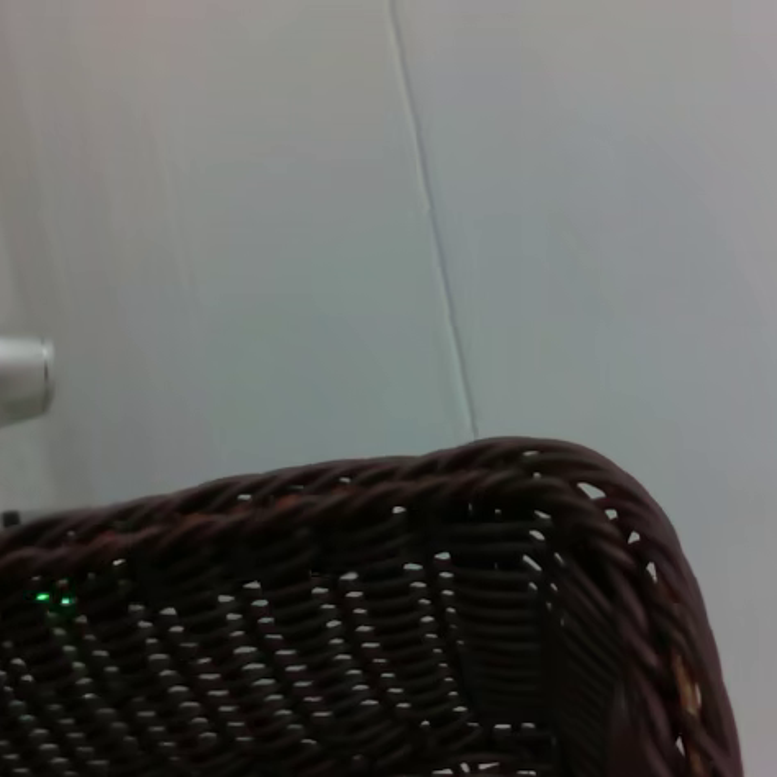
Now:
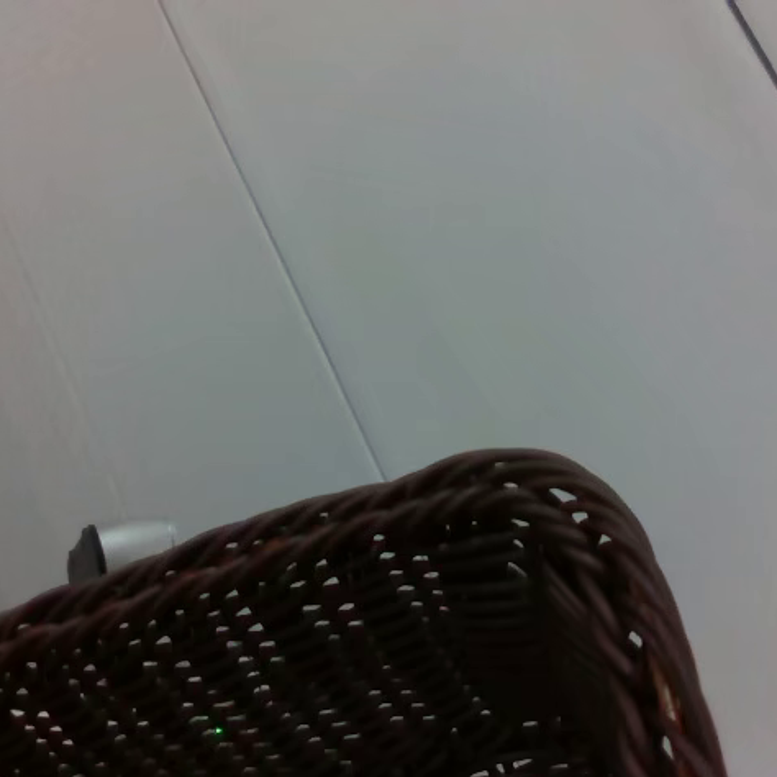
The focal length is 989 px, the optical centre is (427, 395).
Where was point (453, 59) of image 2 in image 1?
out of view
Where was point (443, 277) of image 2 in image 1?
[575, 68]
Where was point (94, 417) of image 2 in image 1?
[160, 148]
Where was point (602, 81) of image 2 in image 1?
out of view
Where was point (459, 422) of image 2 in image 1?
[547, 261]
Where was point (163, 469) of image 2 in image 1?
[217, 227]
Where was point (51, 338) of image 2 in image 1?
[132, 45]
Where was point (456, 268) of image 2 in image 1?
[595, 58]
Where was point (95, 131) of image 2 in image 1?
out of view
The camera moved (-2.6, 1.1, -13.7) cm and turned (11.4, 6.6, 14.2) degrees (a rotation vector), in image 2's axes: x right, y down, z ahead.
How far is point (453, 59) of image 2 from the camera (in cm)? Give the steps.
Same point in image 1: out of view, so can't triangulate
Depth ≈ 64.3 cm
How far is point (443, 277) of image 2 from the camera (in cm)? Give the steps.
Same point in image 1: (575, 68)
Lens distortion: small
Without the rotation = (575, 68) rotated by (-11.4, -6.6, -14.2) degrees = (400, 264)
Parallax in x = 400 - 443 = -43 px
Pixels from centre = 400 - 427 = -27 px
Depth = (focal length × move right - pixels from centre × move ahead) / parallax = (989 × (-2.6) - (-27) × (-13.7)) / (-43) = (-2571.4 - 369.9) / (-43) = -2941.3 / (-43) = 68.4 cm
